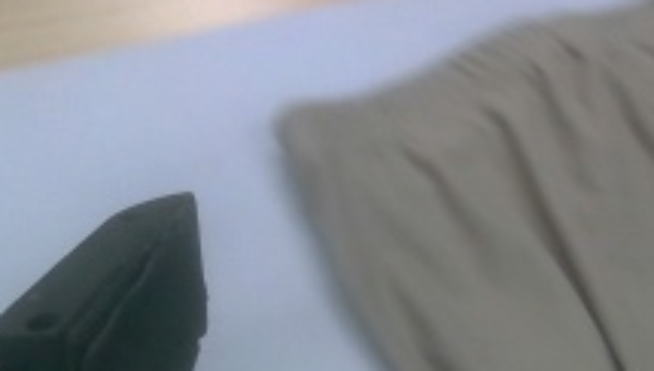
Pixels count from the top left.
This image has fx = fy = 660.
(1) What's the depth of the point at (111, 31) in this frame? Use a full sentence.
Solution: The picture puts the point at (111, 31) at a depth of 31.7cm.
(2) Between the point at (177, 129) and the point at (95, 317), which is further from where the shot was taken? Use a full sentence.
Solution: Comparing the point at (95, 317) with the point at (177, 129), the object at greater depth is the point at (177, 129).
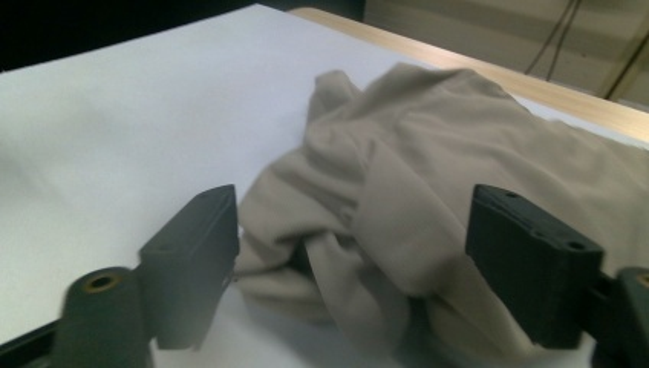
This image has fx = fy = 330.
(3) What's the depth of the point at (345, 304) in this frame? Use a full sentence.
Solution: The picture puts the point at (345, 304) at a depth of 10.0cm.
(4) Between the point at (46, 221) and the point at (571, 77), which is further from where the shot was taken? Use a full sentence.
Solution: Comparing the point at (571, 77) with the point at (46, 221), the object at greater depth is the point at (571, 77).
